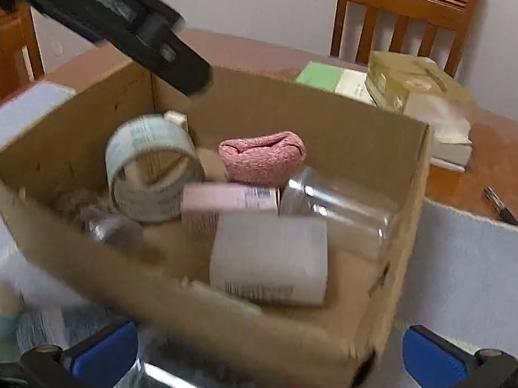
[request] How far should the jaws open to grab the pink roll at (262, 156)?
[reply] 1.7 inches
[request] I'd like to know which is nearer the camera: the pink roll at (262, 156) or the box.
[reply] the box
[request] real length of the pink roll at (262, 156)?
[reply] 2.7 inches
[request] How far away from the viewer does the tape roll at (150, 166) sit?
[reply] 13.9 inches
